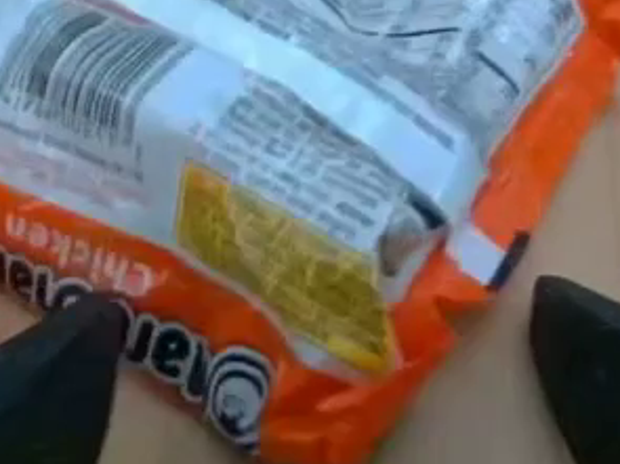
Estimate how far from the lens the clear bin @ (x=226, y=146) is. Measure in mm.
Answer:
no clear bin in view
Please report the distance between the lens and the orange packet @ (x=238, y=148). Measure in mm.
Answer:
100
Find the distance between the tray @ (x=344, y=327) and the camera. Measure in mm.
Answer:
not found
